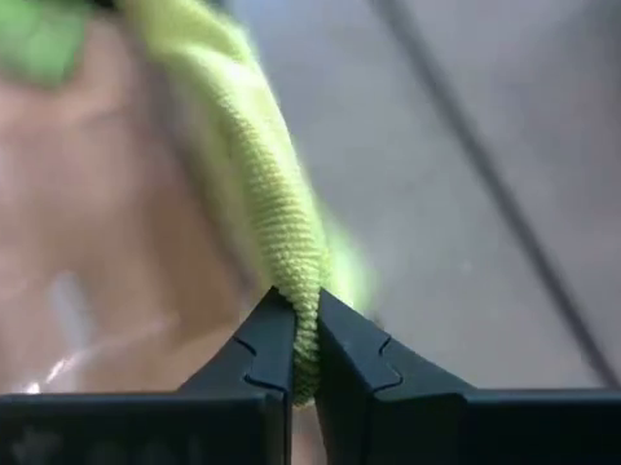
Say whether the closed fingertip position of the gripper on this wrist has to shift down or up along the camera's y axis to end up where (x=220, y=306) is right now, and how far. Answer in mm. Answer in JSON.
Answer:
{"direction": "down", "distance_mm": 26}

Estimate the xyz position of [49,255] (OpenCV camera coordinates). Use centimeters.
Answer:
(-14.7, 1.3, 22.2)

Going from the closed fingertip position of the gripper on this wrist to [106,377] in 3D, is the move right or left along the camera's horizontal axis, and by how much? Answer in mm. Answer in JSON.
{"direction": "left", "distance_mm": 109}

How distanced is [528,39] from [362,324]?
2.026 meters

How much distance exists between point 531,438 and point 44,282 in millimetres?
245

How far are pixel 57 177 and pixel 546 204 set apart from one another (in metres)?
1.592

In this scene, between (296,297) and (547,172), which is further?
(547,172)

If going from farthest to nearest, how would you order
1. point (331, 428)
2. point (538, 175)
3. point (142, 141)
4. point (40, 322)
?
1. point (538, 175)
2. point (142, 141)
3. point (40, 322)
4. point (331, 428)

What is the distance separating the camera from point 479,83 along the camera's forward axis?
1.573 meters

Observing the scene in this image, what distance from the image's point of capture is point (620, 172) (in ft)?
5.542

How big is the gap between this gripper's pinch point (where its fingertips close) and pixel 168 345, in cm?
15.1

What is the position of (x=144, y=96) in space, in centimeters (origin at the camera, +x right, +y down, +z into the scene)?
(-11.1, -9.1, 26.8)

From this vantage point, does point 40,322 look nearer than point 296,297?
No

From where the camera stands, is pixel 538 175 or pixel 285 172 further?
pixel 538 175

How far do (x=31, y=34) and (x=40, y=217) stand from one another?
0.118m

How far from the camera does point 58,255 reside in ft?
0.733

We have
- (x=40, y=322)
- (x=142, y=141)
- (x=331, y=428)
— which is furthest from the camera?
(x=142, y=141)

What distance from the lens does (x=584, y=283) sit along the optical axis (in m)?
1.469

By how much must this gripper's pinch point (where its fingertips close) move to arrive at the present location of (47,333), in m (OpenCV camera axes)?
(-0.141, 0.036, 0.101)

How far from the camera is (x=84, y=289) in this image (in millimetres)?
223

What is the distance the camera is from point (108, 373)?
0.216 meters

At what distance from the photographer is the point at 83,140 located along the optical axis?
24.7cm

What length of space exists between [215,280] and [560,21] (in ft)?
7.046

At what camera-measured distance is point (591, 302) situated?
1454mm

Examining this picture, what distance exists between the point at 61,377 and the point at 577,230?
1.687 meters

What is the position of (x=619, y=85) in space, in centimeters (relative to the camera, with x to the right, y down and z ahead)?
(126.2, -60.4, 184.4)

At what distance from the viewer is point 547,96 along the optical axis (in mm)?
1683
